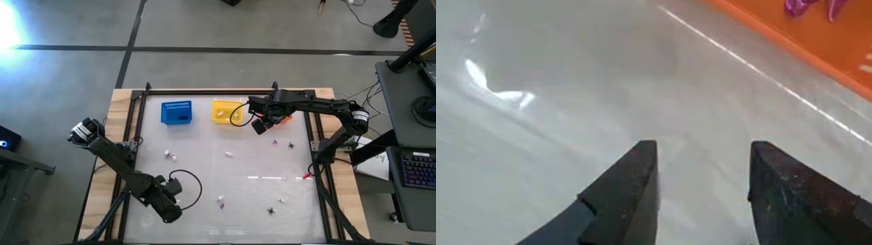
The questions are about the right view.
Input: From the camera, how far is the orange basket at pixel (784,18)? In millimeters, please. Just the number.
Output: 238
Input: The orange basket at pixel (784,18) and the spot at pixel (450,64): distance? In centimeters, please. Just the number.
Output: 17
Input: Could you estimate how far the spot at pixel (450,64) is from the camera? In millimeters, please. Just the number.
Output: 217
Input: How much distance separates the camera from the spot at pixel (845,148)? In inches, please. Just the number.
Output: 11
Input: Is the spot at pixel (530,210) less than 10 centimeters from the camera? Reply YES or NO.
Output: NO
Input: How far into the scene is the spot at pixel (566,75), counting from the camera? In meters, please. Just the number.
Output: 0.23
